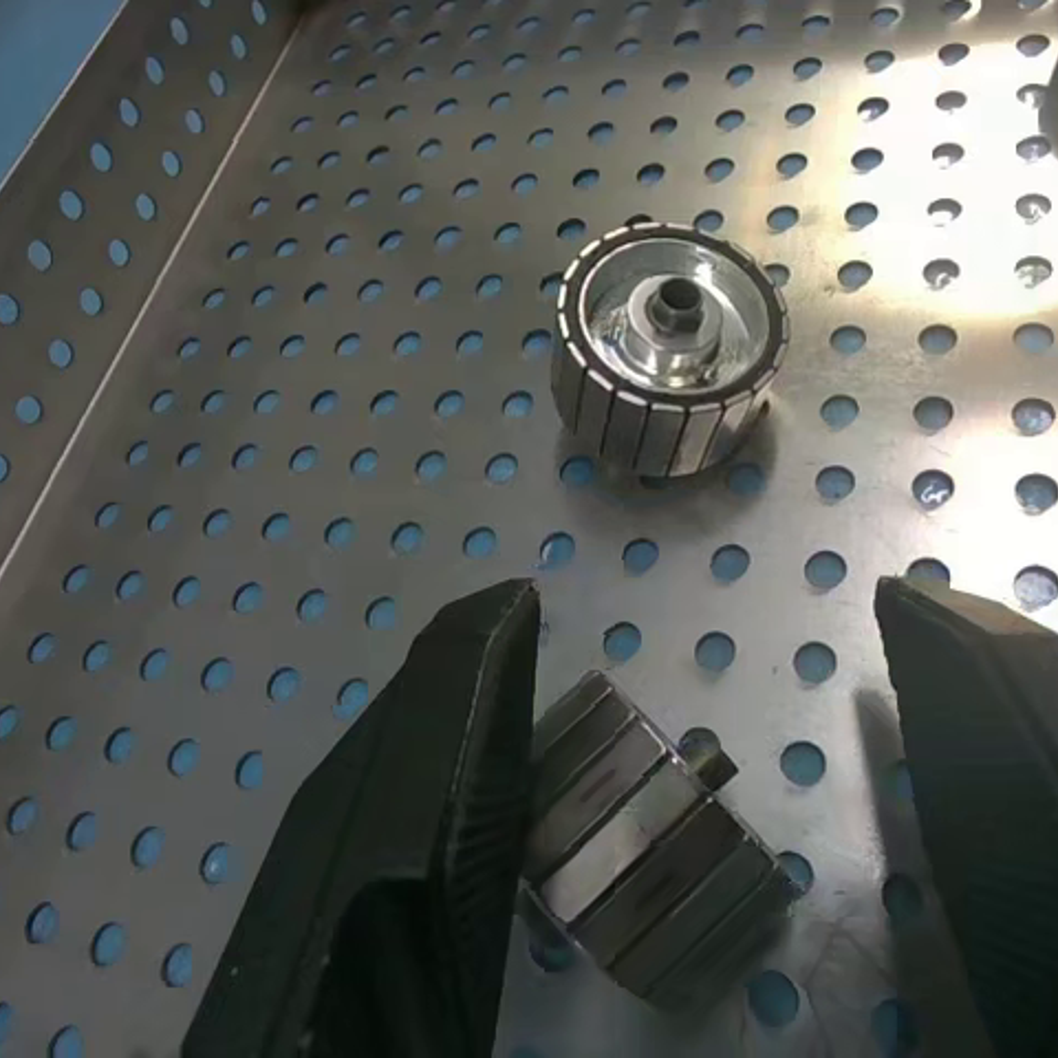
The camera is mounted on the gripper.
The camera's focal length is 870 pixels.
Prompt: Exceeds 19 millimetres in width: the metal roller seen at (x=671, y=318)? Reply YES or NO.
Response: YES

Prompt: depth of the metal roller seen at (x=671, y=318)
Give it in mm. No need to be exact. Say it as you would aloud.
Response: one hundred twenty-one millimetres

